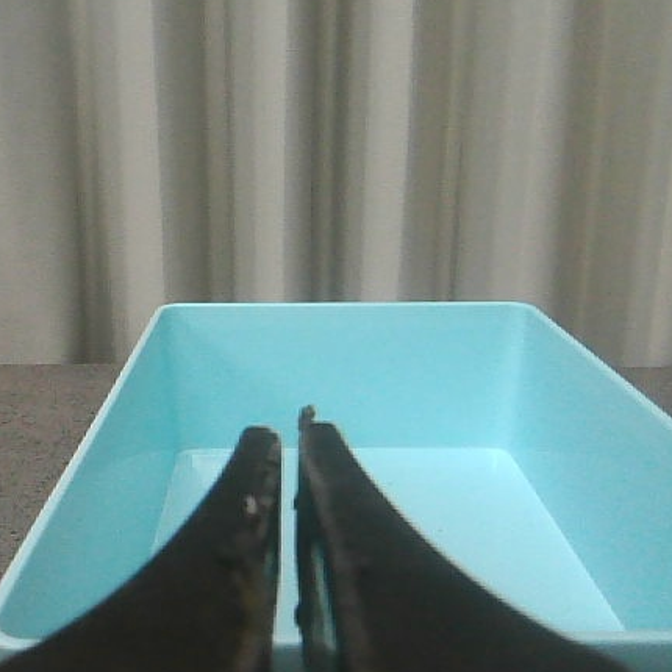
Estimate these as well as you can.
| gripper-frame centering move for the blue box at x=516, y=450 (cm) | right by 14.9; down by 18.8 |
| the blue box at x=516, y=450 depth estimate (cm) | 48.7 |
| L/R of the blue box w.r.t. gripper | right |
